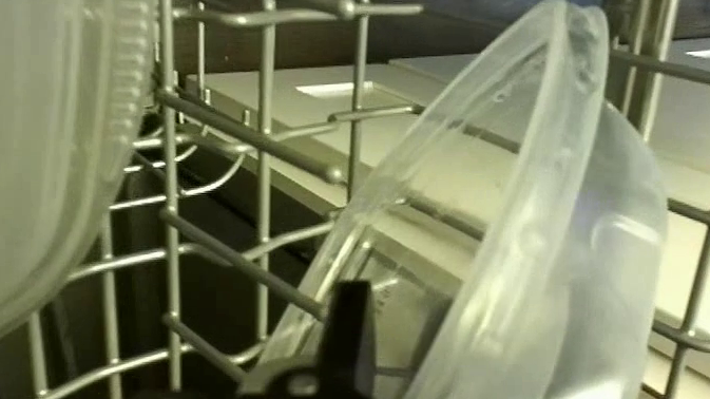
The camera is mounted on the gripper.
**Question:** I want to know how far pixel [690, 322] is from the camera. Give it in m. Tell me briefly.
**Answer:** In camera coordinates, pixel [690, 322] has a depth of 0.241 m.

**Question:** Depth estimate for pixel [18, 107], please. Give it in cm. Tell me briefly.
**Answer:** The distance from the camera to pixel [18, 107] is 15.5 cm.

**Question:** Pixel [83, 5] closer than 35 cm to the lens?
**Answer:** yes

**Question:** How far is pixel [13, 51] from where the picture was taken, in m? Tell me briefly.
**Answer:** Pixel [13, 51] is at a depth of 0.151 m.

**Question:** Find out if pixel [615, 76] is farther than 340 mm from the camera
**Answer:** no

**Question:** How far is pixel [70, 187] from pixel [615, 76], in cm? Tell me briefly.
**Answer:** Going straight from pixel [70, 187] to pixel [615, 76] covers 17.9 cm.

